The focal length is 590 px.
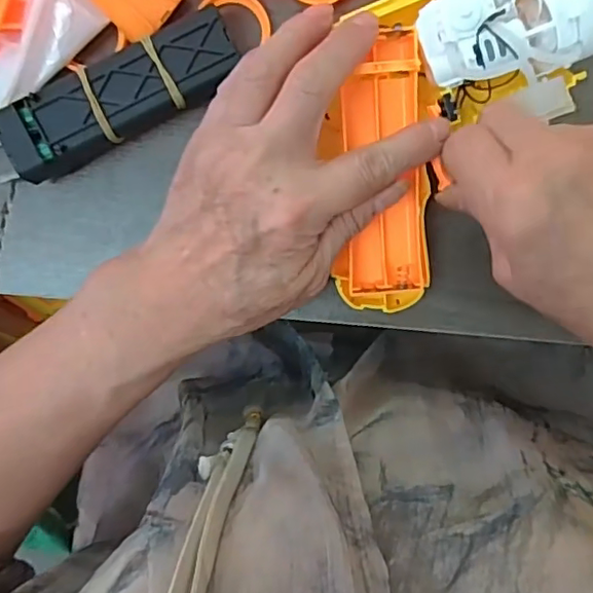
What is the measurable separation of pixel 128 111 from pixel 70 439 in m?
0.141

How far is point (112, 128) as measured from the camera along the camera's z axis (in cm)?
26.3

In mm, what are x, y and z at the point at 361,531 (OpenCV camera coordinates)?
(21, 77, 193)

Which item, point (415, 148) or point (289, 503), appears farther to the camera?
point (415, 148)

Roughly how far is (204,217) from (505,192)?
11.3 centimetres

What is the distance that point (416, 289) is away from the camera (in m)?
0.266

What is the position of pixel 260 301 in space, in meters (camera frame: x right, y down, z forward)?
(-0.014, 0.002, 0.234)

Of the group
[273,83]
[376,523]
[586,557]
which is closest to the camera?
[586,557]

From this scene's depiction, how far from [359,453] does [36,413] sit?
0.426ft

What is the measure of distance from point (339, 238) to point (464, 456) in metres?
0.104

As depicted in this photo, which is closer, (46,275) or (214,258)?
(214,258)

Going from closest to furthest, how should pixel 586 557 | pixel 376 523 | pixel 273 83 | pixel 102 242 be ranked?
1. pixel 586 557
2. pixel 376 523
3. pixel 273 83
4. pixel 102 242

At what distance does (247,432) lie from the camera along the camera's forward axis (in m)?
0.265

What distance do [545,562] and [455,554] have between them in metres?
0.027

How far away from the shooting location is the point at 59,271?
0.953 ft

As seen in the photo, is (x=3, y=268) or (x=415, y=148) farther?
(x=3, y=268)

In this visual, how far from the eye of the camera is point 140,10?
259 mm

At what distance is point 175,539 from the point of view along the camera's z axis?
189mm

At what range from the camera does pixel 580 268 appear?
0.196 meters

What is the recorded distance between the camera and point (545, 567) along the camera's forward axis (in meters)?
0.172

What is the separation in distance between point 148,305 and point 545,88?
0.188m

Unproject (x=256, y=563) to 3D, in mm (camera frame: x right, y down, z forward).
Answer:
(-12, 81, 182)

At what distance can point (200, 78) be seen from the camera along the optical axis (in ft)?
0.857
